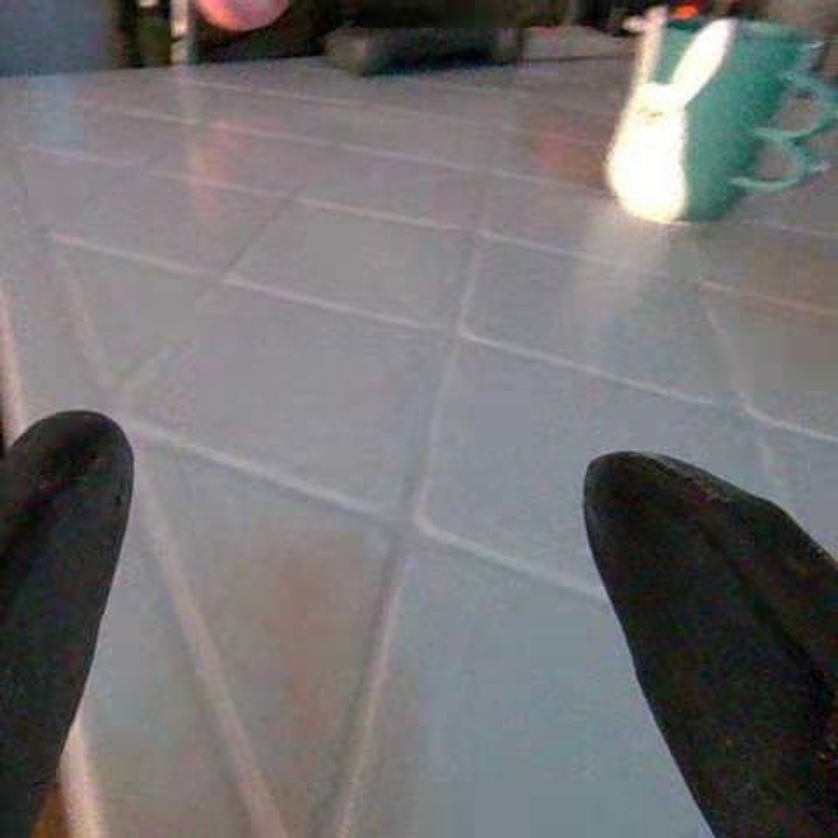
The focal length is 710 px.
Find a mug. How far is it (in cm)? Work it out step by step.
Location: (713, 79)
Edges: (629, 98), (809, 149)
Size in pixels = sqrt((809 - 629)^2 + (149 - 98)^2) = 187 px
Physical size ≈ 9.0 cm
Distance from the camera = focal length * physical size / size in pixels = 710 * 9.0 / 187 = 34.2 cm
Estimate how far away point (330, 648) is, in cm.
16.1
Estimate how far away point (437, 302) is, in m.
0.295
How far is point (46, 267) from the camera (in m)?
0.314
